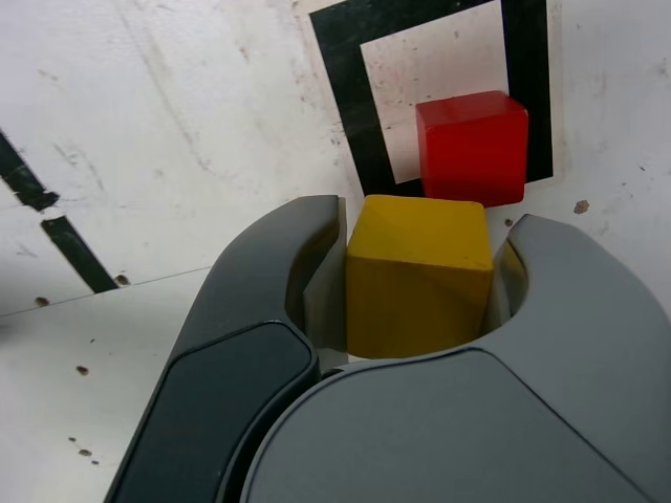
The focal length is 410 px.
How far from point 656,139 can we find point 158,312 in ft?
0.992

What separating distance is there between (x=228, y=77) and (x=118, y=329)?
19.0 centimetres

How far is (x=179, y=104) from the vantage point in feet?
0.657

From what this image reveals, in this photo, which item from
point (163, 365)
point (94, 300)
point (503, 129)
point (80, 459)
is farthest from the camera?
point (80, 459)

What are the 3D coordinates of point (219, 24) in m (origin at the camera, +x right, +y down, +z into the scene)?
(-0.050, -0.101, 0.181)

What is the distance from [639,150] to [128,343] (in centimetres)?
33.2

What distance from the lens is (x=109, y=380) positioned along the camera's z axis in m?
0.309

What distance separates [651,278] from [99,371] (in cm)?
38.1

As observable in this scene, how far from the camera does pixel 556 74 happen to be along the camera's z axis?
188mm

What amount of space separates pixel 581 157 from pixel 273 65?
16.1 centimetres

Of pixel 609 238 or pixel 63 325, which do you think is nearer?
pixel 609 238

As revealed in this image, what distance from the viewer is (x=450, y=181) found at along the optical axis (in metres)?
0.172

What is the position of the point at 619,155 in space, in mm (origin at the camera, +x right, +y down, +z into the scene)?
(147, -49, 207)

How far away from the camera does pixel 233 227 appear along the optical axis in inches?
9.33

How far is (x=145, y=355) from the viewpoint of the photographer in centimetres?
29.4

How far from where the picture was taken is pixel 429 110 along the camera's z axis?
0.182 m

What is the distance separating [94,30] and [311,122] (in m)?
0.106

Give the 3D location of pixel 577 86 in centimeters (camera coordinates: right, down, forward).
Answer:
(11.5, -7.8, 19.0)

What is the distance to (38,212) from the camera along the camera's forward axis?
0.234 meters

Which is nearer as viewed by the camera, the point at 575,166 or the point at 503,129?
the point at 503,129

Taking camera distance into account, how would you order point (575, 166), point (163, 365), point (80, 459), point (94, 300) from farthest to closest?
1. point (80, 459)
2. point (163, 365)
3. point (94, 300)
4. point (575, 166)

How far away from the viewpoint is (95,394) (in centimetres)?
31.8
